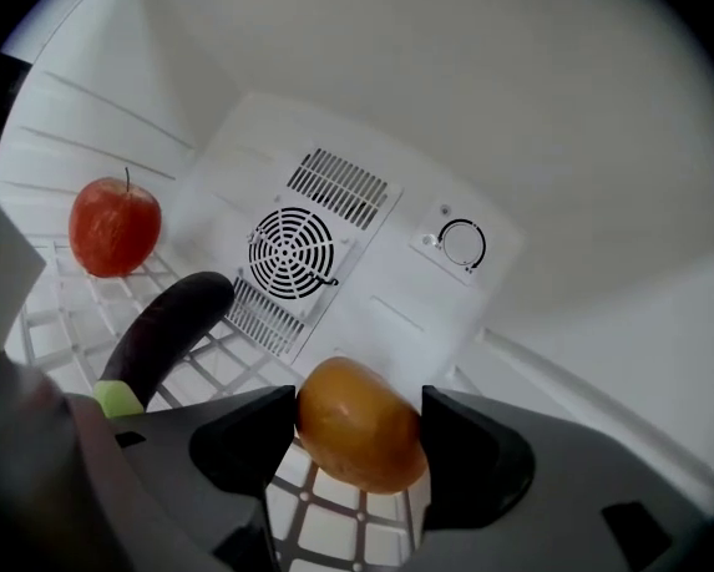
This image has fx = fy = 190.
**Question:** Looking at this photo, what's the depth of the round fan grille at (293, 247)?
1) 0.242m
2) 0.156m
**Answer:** 2)

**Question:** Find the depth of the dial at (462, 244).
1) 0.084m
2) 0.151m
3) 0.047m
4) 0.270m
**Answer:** 2)

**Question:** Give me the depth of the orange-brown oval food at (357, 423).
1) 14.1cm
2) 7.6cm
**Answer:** 2)

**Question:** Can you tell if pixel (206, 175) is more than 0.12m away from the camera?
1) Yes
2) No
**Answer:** 1)

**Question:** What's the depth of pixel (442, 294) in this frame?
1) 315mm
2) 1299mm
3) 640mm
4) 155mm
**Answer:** 4)

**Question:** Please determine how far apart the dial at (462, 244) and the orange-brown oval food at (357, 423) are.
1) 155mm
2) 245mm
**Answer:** 1)

